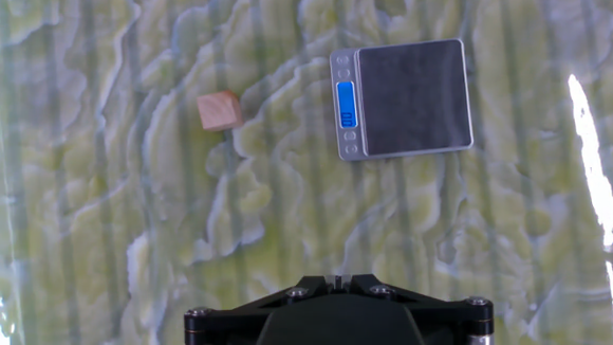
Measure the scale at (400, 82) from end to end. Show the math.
Real size ~ 12.6 cm
Opposite edges: (334, 106), (467, 93)
Apparent size = sqrt((467 - 334)**2 + (106 - 93)**2) = 134 px
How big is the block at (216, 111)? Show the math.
Real size ~ 3.5 cm
Opposite edges: (200, 115), (238, 107)
Apparent size = sqrt((238 - 200)**2 + (115 - 107)**2) = 39 px
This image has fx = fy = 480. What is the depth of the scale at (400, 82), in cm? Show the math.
Distance = focal length * real size / apparent size = 480 * 12.6 / 134 = 45.1 cm
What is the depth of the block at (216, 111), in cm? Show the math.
Distance = focal length * real size / apparent size = 480 * 3.5 / 39 = 43.1 cm
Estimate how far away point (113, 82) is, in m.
0.460
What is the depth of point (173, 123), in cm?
46.0
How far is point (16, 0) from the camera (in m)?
0.461
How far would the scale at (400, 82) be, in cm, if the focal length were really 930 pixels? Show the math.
Distance = focal length * real size / apparent size = 930 * 12.6 / 134 = 87.4 cm
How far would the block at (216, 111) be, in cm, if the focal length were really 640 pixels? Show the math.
Distance = focal length * real size / apparent size = 640 * 3.5 / 39 = 57.4 cm
